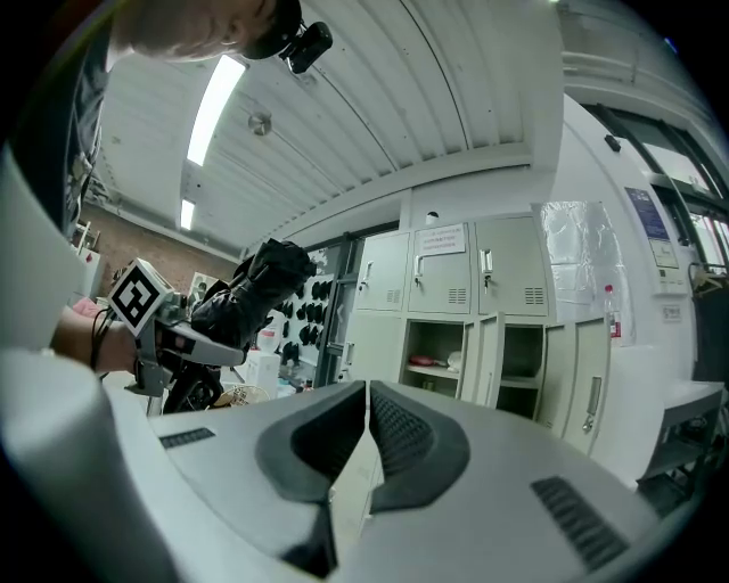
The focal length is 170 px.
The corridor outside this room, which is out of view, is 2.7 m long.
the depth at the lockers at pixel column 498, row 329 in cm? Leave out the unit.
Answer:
35.7
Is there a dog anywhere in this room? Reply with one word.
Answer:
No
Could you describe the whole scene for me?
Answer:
A wide fisheye view shows a white-walled room with a ribbed ceiling, strip lights and a bank of pale metal cabinets, some with their doors open. On the left, a person wearing a head-mounted device has a gripper with a black-and-white marker cube near a dark, bundled item. The jaws of another gripper fill the bottom of the view.
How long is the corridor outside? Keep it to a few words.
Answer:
2.7 m
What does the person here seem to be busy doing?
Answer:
Handling a dark, bundled item near storage cabinets
